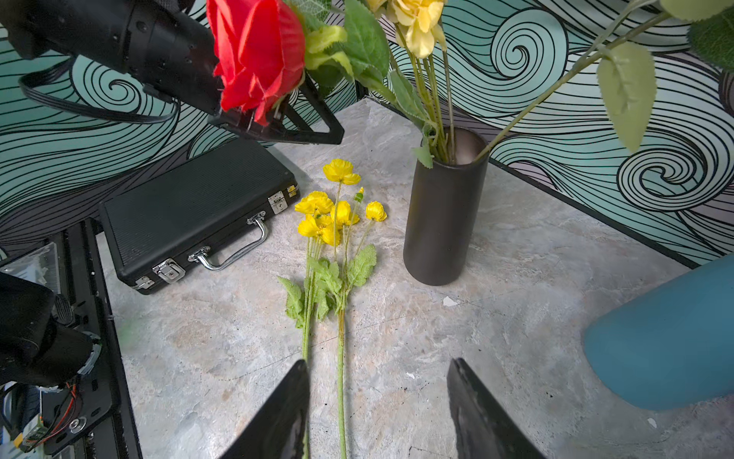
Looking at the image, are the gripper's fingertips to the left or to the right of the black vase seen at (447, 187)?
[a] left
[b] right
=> [a]
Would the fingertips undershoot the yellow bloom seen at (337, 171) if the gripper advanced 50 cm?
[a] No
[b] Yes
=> [a]
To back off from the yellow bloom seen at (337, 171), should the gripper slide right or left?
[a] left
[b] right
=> [b]
